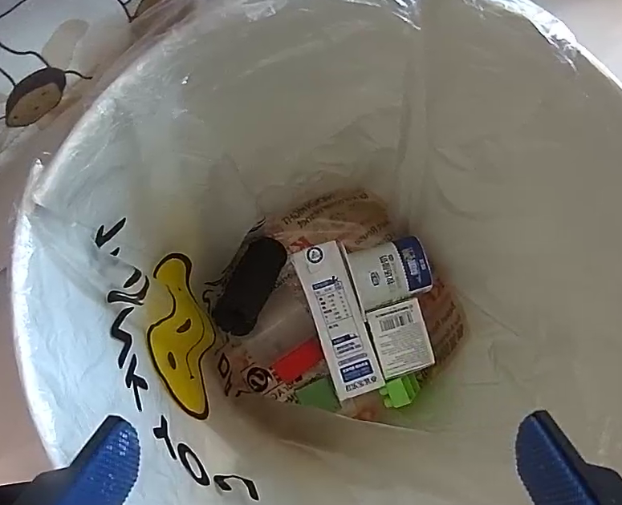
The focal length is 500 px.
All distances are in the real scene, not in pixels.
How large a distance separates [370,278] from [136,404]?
0.216 metres

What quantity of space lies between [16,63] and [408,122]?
0.190 metres

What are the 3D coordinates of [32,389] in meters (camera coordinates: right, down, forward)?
(-0.086, 0.041, 0.130)

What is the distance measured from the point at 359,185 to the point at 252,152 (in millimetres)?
130

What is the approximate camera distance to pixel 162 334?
0.258 m

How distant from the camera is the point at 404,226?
14.91 inches

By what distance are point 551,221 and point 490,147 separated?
0.050 m

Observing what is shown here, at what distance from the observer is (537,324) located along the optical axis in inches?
9.91

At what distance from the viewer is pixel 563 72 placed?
0.164 meters

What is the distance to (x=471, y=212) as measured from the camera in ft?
1.007

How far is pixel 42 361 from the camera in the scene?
0.137 meters

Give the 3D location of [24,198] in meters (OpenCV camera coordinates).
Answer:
(-0.092, -0.019, 0.138)

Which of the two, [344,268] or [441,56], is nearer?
[441,56]

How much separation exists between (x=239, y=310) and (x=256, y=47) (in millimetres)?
232

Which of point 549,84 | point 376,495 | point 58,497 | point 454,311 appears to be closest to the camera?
point 58,497

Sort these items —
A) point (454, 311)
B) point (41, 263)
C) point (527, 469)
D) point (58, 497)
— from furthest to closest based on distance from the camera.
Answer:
1. point (454, 311)
2. point (41, 263)
3. point (527, 469)
4. point (58, 497)

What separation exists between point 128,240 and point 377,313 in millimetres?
219

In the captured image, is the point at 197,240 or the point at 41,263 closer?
the point at 41,263

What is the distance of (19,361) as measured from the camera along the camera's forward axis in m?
0.130

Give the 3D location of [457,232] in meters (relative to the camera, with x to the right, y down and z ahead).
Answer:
(0.103, -0.015, 0.337)

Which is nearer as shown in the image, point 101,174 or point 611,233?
point 101,174

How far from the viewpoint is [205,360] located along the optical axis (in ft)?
1.065

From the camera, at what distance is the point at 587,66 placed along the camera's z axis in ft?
0.517
